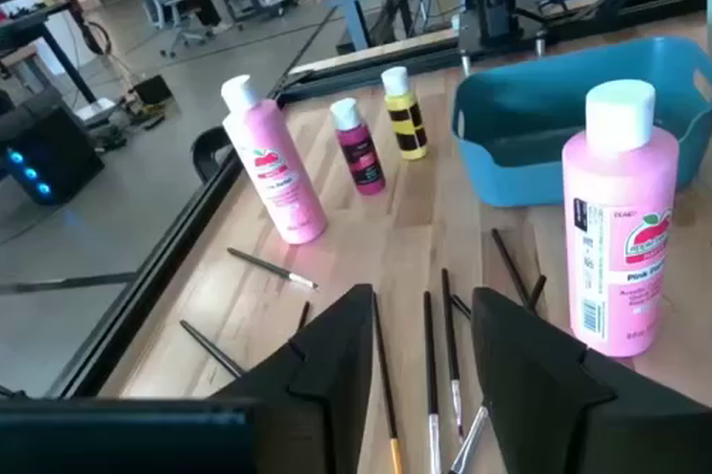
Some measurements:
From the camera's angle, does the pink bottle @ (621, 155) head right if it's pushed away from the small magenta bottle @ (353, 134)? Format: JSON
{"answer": "yes"}
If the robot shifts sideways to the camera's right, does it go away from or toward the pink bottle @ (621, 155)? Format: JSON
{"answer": "toward"}
